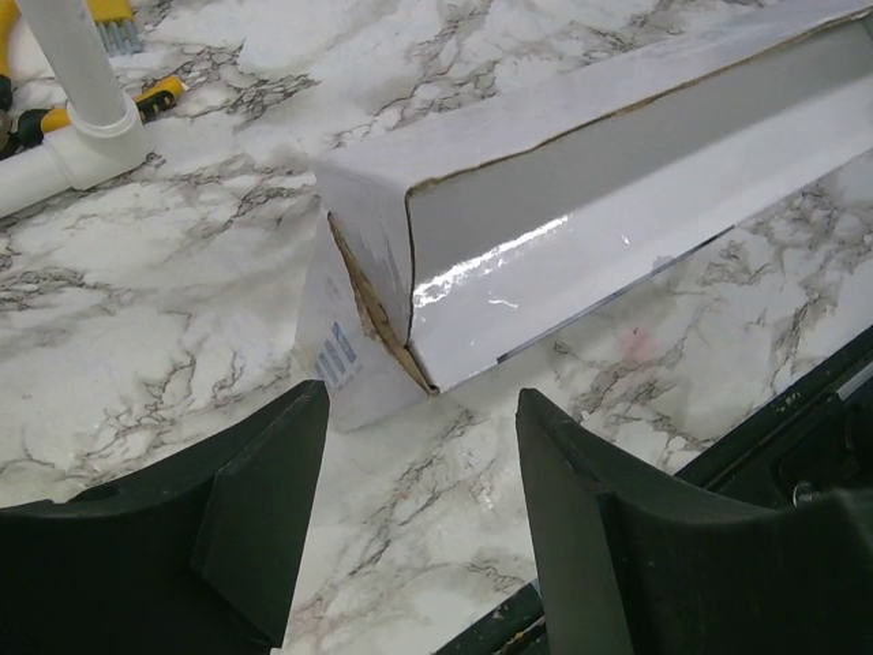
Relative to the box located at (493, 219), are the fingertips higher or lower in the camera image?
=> lower
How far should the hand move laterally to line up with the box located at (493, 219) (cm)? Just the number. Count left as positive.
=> -2.2
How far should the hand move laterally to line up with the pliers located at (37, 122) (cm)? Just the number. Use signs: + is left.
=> +23.0
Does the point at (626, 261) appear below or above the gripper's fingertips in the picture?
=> above
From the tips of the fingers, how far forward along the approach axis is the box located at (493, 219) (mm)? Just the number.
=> 47
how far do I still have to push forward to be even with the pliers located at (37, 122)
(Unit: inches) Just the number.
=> 8.4
